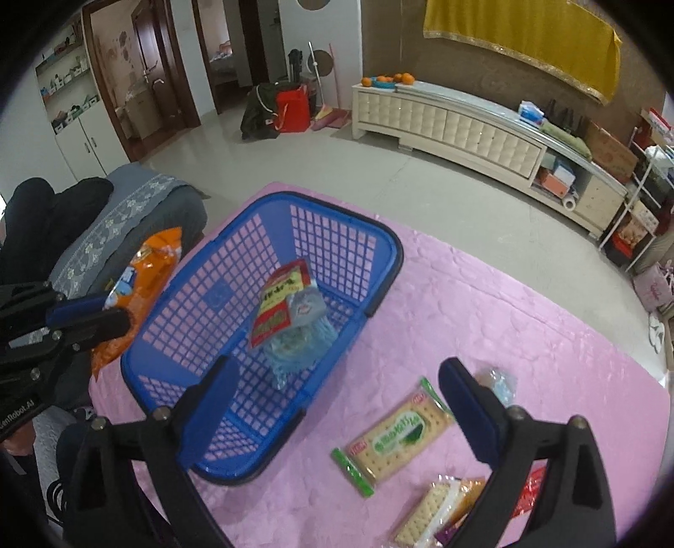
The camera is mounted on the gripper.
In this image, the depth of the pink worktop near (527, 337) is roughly 29 cm.
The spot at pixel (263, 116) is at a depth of 142 cm.
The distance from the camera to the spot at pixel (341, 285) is 33 cm.
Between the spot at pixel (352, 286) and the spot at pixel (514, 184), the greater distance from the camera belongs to the spot at pixel (514, 184).
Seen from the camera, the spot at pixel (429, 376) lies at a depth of 28 cm.
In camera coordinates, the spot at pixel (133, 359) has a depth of 18 cm.
